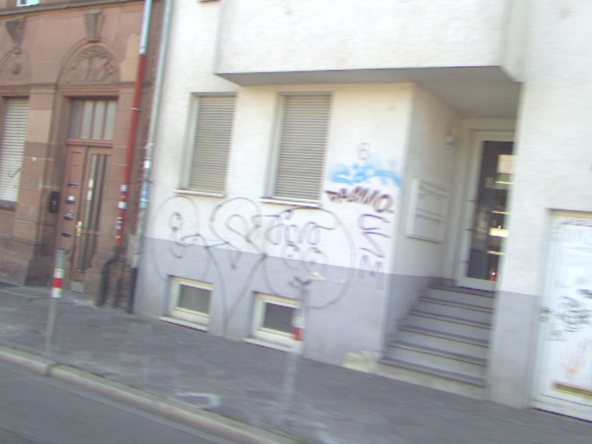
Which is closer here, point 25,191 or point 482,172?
point 482,172

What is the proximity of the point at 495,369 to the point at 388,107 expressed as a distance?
128 inches

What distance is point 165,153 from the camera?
10.0m

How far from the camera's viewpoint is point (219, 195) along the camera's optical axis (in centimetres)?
945

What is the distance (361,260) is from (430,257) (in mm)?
1201

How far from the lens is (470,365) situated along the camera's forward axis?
285 inches

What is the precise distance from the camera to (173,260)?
9.76 metres

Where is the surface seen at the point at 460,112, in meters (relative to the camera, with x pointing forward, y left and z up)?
(8.79, -2.27, 1.45)

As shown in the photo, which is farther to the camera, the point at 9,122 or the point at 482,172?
the point at 9,122

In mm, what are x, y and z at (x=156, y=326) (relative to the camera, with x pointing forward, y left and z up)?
(9484, 2012, -1466)

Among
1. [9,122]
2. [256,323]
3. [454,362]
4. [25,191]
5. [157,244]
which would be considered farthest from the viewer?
[9,122]

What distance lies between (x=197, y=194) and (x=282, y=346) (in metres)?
2.51

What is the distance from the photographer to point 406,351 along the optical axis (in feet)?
25.3

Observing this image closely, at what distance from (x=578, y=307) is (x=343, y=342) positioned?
2817 mm

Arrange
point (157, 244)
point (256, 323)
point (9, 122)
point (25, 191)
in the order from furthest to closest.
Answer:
point (9, 122), point (25, 191), point (157, 244), point (256, 323)

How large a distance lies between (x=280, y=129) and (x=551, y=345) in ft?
14.7

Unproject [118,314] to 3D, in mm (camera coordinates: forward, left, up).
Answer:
(9901, 2666, -1361)

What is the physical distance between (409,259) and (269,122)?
2.65 metres

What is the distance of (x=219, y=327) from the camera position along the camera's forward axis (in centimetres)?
912

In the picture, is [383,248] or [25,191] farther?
[25,191]

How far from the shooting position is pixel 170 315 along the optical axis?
9830 mm

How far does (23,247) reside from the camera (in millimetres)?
11736

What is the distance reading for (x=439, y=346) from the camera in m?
7.75
